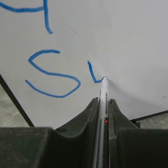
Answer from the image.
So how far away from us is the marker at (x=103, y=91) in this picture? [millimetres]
155 mm

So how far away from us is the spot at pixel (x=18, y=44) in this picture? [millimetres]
160 mm

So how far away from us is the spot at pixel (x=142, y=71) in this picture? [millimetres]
190 mm

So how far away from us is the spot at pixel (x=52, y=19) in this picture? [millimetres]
150 mm

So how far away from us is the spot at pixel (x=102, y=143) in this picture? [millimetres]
93 mm

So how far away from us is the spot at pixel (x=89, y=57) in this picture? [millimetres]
175 mm

